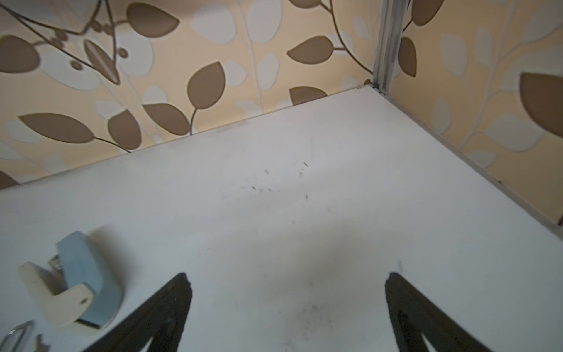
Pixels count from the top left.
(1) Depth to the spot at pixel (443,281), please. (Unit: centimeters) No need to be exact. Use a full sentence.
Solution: The spot at pixel (443,281) appears at a camera distance of 20 cm.
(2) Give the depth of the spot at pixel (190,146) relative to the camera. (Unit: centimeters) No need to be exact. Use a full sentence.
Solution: Measured from the camera, the spot at pixel (190,146) is 45 cm away.
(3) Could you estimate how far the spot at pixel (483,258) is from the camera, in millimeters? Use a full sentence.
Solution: The spot at pixel (483,258) is at a depth of 212 mm.
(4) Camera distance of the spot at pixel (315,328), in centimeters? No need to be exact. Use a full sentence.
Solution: The spot at pixel (315,328) sits 20 cm from the camera.
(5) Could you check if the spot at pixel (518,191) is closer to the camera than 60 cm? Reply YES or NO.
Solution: YES
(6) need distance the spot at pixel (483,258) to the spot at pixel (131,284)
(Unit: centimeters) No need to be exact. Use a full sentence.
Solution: Measured point to point, the spot at pixel (483,258) and the spot at pixel (131,284) are 42 cm apart.
